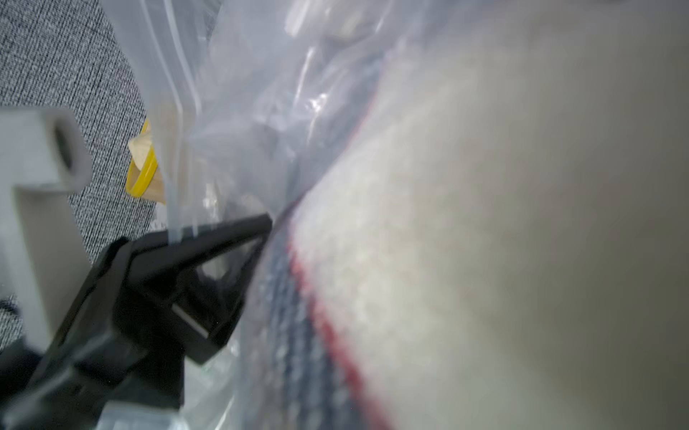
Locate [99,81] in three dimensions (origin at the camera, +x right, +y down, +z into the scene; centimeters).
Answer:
(-45.9, -23.3, 46.3)

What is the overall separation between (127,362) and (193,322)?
30 millimetres

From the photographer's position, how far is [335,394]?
6.4 centimetres

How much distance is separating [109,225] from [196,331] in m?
0.569

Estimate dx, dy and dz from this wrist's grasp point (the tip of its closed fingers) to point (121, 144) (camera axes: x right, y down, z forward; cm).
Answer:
(-45.1, -18.0, 40.5)

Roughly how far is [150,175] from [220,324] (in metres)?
0.306

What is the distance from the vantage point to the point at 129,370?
0.094 m

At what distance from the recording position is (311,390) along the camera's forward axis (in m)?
0.078

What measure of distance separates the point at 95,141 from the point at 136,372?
0.583 metres

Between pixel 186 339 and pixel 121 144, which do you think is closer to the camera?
pixel 186 339

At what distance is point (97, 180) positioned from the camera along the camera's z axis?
0.487 m

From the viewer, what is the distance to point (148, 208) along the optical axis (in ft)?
1.791

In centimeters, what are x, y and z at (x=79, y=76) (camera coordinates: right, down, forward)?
(-47.9, -23.4, 44.6)

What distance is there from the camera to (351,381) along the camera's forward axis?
2.67 inches

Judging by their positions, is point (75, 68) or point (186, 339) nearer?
point (186, 339)

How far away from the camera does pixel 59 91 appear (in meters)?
0.434

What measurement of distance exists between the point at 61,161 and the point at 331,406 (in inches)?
4.95

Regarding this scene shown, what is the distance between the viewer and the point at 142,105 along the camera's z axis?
1.672 feet

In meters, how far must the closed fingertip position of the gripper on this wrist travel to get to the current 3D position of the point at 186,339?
0.080

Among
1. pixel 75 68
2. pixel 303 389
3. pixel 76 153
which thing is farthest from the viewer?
pixel 75 68

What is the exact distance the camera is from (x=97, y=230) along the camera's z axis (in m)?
0.501

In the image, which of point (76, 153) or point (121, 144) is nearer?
point (76, 153)

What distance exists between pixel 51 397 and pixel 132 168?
0.445 meters

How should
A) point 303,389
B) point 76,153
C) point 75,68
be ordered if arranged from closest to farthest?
1. point 303,389
2. point 76,153
3. point 75,68

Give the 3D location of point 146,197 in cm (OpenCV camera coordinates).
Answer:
(-30.3, -2.1, 38.1)
